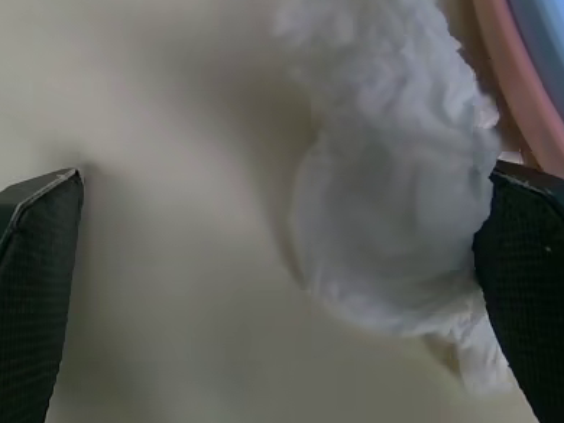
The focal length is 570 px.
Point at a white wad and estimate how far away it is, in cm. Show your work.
Position in the image: (394, 186)
Endpoints: (297, 176), (495, 161)
Span in pixels = sqrt((495 - 297)^2 + (176 - 161)^2) = 199 px
Actual span ≈ 2.9 cm
Depth = focal length * actual span / span in pixels = 570 * 2.9 / 199 = 8.3 cm
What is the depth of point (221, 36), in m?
0.122
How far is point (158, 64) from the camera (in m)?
0.118
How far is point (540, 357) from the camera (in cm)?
7.2
